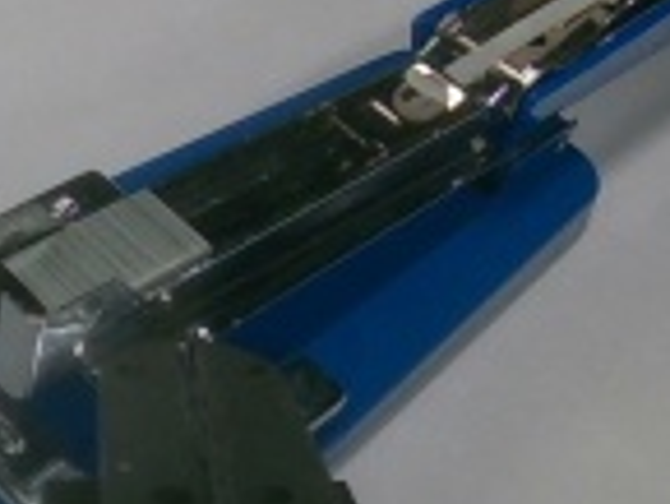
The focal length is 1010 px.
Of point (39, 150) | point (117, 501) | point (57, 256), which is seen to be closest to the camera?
point (117, 501)

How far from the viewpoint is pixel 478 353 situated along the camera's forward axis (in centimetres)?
17.6

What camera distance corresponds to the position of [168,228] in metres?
0.125

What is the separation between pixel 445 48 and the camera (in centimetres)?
17.5

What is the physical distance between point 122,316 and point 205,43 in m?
0.106

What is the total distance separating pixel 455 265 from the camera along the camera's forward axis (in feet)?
0.561

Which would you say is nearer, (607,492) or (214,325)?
(214,325)

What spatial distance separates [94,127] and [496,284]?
7.6 cm

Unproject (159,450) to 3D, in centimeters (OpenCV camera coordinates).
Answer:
(-1.5, 1.7, 8.2)

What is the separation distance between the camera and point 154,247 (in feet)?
0.402

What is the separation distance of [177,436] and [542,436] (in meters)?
0.095

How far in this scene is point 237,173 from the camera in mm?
141

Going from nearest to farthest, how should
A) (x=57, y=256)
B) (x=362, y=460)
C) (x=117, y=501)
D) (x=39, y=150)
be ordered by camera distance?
(x=117, y=501), (x=57, y=256), (x=362, y=460), (x=39, y=150)

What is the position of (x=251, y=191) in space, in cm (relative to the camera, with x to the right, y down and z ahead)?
(-1.2, -0.8, 13.9)

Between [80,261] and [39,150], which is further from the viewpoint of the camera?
[39,150]

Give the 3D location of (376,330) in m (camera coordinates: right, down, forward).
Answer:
(0.006, 0.012, 0.156)

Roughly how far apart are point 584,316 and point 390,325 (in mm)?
47

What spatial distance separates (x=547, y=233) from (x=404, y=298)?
0.035 meters

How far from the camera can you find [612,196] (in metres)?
0.216

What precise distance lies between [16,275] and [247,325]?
37 mm

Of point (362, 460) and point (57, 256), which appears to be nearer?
point (57, 256)

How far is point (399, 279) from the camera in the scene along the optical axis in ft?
0.536

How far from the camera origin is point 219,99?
0.200m
